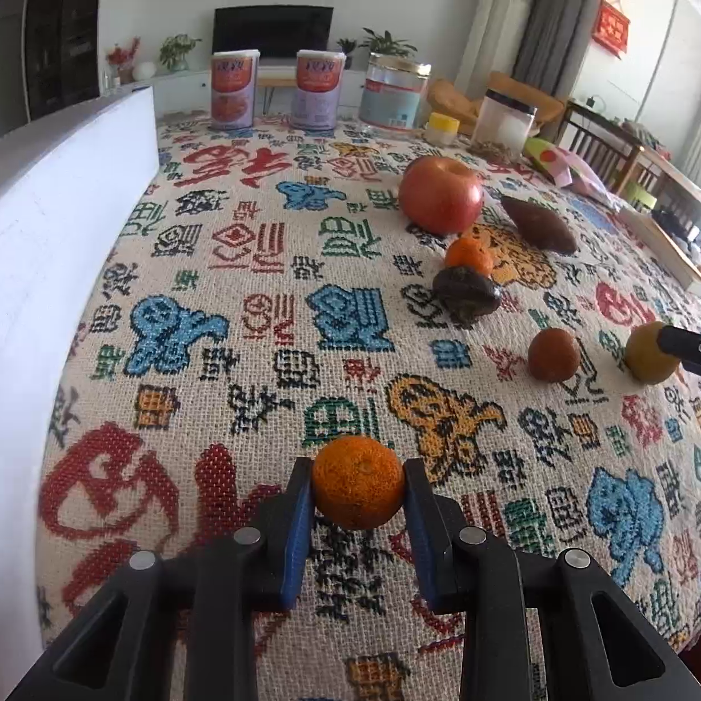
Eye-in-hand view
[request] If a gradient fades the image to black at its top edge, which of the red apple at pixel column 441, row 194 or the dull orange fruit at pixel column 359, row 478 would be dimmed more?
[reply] the red apple
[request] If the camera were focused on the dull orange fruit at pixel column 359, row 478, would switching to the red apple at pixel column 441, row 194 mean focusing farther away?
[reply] yes
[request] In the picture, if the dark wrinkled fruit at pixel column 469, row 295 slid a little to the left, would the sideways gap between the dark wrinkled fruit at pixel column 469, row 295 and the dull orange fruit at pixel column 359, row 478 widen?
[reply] no
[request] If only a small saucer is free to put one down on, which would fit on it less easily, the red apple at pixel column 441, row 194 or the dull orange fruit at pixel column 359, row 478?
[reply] the red apple
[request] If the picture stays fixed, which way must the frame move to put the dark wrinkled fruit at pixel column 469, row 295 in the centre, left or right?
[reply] right
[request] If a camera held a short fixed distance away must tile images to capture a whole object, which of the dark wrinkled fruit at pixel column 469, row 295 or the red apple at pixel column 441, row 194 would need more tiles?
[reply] the red apple
